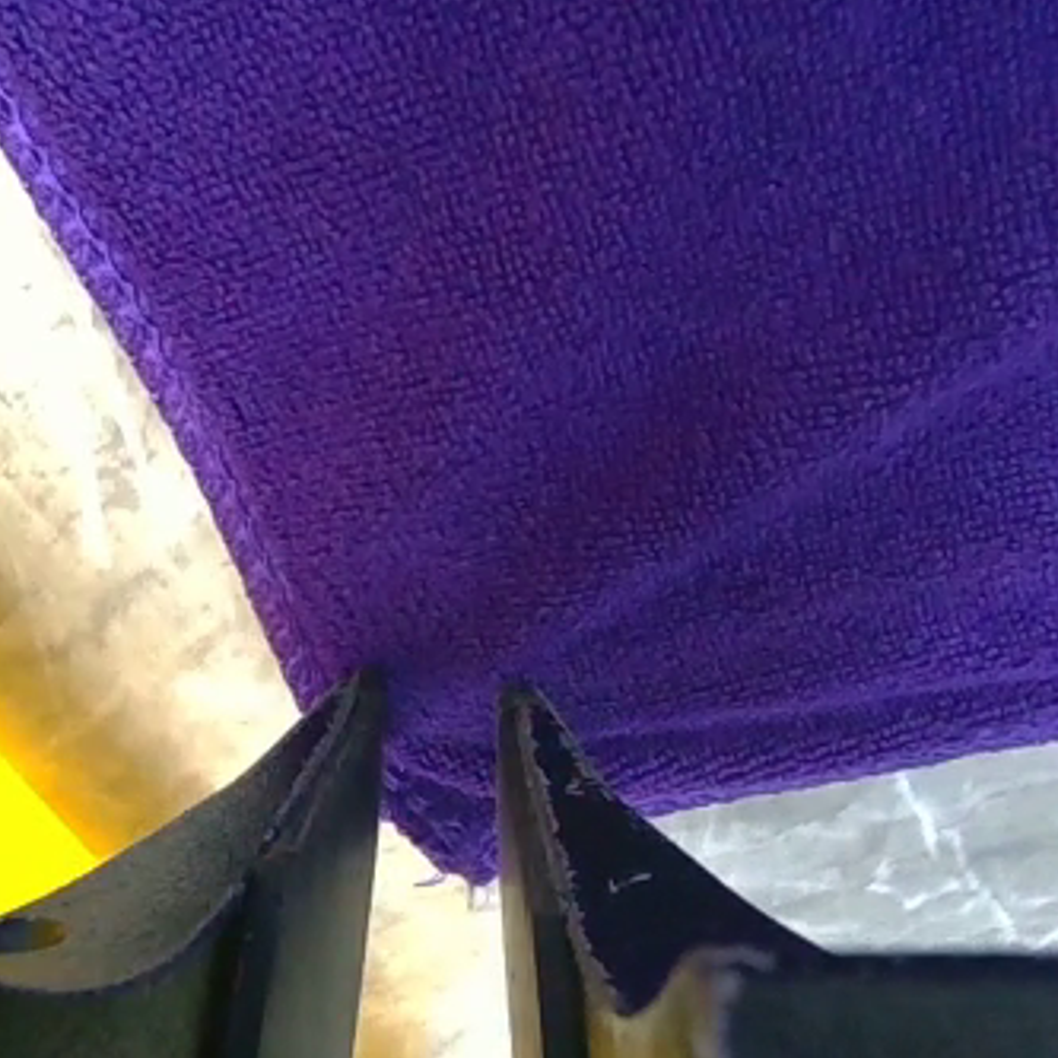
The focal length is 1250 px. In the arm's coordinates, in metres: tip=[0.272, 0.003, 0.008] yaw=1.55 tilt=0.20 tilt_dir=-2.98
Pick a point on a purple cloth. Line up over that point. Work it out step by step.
Purple cloth: pixel (840, 284)
Where the gripper would land: (435, 711)
Error right in the picture ≈ 0.038 m
Error up in the picture ≈ 0.059 m
Picture right, in the arm's axes = (cos(yaw), sin(yaw)) = (cos(1.55), sin(1.55)) = (0.021, 1.000)
Picture up, in the arm's axes = (-sin(yaw), cos(yaw)) = (-1.000, 0.021)
Move = error right * picture right + error up * picture up = 0.038 * (0.021, 1.000) + 0.059 * (-1.000, 0.021) = (-0.058, 0.039) m
Goal = tip + move = (0.272, 0.003) + (-0.058, 0.039) = (0.214, 0.042) m
Length of the move = sqrt((-0.058)^2 + 0.039^2) = 0.070 m
Lined up already (within 0.02 m)? 0.070 >= 0.02, so no
